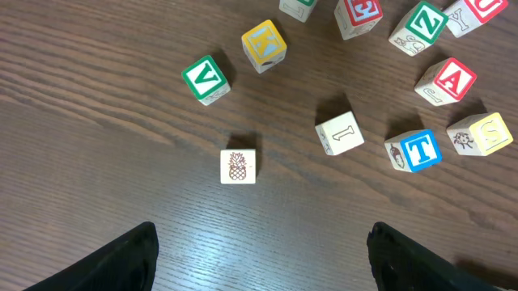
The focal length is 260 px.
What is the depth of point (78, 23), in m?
0.26
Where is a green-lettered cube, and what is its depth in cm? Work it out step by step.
Position in the image: (205, 80)
Edge pixels: (192, 90), (220, 71)
Apparent size = sqrt((220 - 192)^2 + (90 - 71)^2) = 34 px
Real size: about 3.0 cm
Distance from the camera = focal length * real size / apparent size = 260 * 3.0 / 34 = 22.9 cm
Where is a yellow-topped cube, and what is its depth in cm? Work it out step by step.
Position in the image: (265, 47)
Edge pixels: (247, 56), (280, 36)
Apparent size = sqrt((280 - 247)^2 + (56 - 36)^2) = 39 px
Real size: about 3.4 cm
Distance from the camera = focal length * real size / apparent size = 260 * 3.4 / 39 = 22.7 cm
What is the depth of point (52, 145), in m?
0.26
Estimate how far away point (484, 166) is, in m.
0.26
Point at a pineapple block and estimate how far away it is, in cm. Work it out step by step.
Position in the image: (238, 158)
Edge pixels: (220, 166), (255, 166)
Apparent size = 255 - 220 = 35 px
Real size: about 3.0 cm
Distance from the camera = focal length * real size / apparent size = 260 * 3.0 / 35 = 22.3 cm
